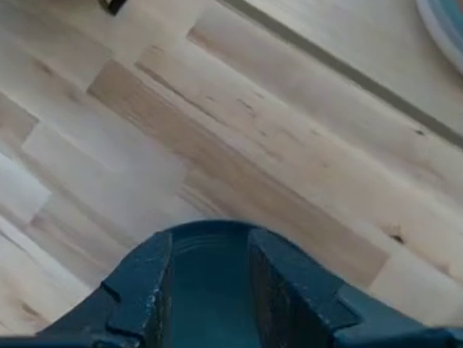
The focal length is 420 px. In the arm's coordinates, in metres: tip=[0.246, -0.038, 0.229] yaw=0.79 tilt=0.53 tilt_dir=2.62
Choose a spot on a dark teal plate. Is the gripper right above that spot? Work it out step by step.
Dark teal plate: at (205, 255)
Spot straight below the gripper: (227, 243)
Error right in the picture ~ -0.017 m
Error up in the picture ~ -0.010 m
Picture right, in the arm's axes = (cos(yaw), sin(yaw)) = (cos(0.79), sin(0.79)) = (0.704, 0.710)
Picture up, in the arm's axes = (-sin(yaw), cos(yaw)) = (-0.710, 0.704)
Move = error right * picture right + error up * picture up = -0.017 * (0.704, 0.710) + (-0.010) * (-0.710, 0.704) = (-0.005, -0.019) m
Target = tip + move = (0.246, -0.038) + (-0.005, -0.019) = (0.241, -0.057) m
Length of the move = sqrt((-0.005)**2 + (-0.019)**2) = 0.01965 m
Lined up (within 0.02 m)? 0.01965 < 0.02, so yes
